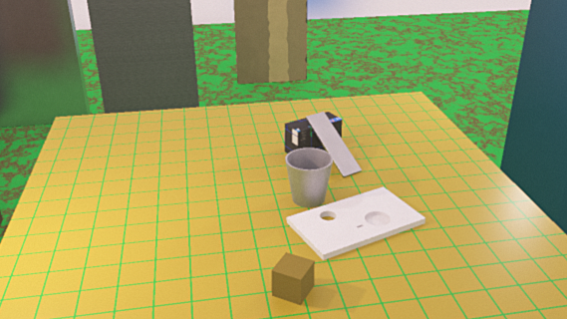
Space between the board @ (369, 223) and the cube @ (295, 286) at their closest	2.4 inches
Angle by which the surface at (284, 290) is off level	90°
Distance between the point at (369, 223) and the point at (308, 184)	4.9 inches
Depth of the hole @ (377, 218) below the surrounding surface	0.3 inches
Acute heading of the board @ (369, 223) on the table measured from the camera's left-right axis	28°
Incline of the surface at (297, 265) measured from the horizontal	0°
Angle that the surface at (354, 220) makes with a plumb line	89°
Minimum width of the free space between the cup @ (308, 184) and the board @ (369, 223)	0.6 inches
